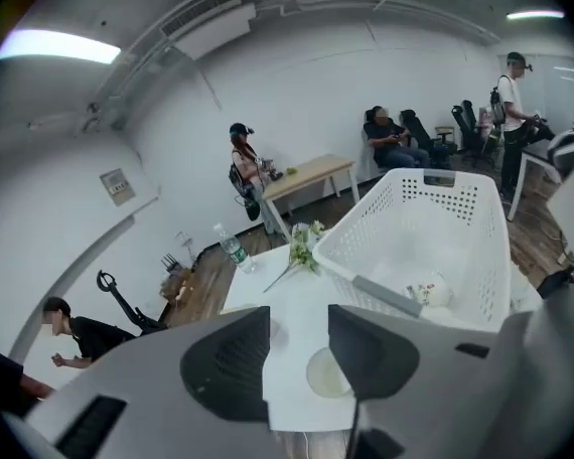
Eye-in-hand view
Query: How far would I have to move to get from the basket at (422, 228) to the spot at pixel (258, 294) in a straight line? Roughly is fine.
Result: approx. 55 cm
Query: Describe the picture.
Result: A wide-angle view from a gripper shows a white table with a basket, a bottle and flowers on it, in a room where several people are standing or sitting.
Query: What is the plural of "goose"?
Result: Geese
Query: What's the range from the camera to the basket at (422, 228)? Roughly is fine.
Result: approx. 33 cm
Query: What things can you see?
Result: I can see a plastic basket, a clear bottle with a green label, some artificial-looking flowers, tables, office chairs and several people.
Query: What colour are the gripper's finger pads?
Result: The gripper's finger pads are black.
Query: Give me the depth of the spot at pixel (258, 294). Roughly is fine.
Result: approx. 50 cm
